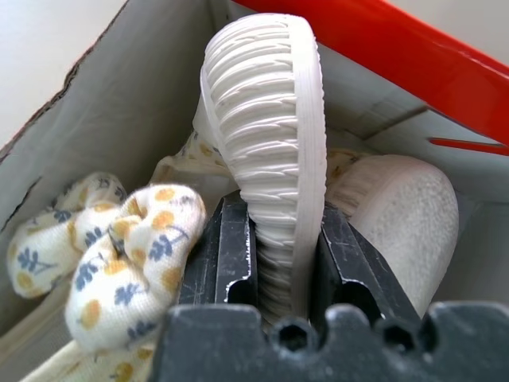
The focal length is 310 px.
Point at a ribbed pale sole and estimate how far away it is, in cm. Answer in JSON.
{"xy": [271, 174], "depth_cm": 6.5}
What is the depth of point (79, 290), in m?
0.067
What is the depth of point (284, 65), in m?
0.065
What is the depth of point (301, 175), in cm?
6.3
